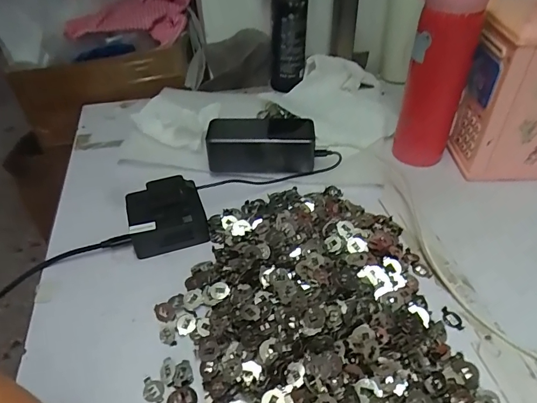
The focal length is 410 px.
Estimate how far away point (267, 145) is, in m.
0.484
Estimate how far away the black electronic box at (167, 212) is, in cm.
43.3
